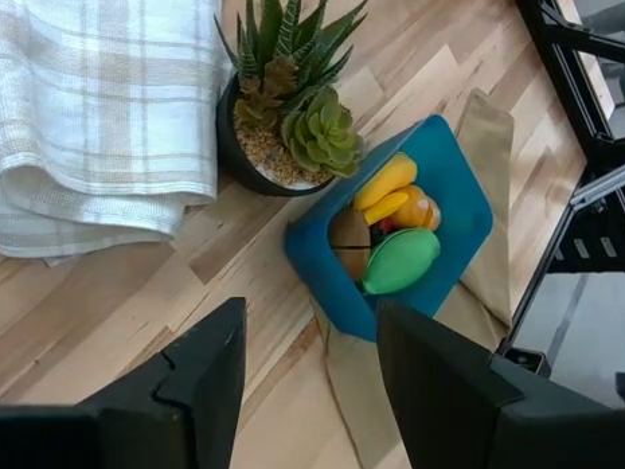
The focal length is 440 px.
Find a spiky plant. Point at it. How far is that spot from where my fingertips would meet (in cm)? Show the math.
Where the fingertips would meet: at (320, 320), depth ≈ 11.0 cm
Spiky plant: at (323, 141), depth ≈ 29.7 cm
Ahead = object depth − fingertip depth = 29.7 − 11.0 = 18.7 cm
Right of the fingertips ≈ 2.0 cm
Down from the fingertips ≈ -8.9 cm
Total distance = √(ahead² + right² + down²) = √(18.7² + 2.0² + (-8.9)²) = 20.8 cm
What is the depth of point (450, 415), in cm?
7.0
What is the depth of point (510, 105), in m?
0.590
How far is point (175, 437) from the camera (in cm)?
5.4
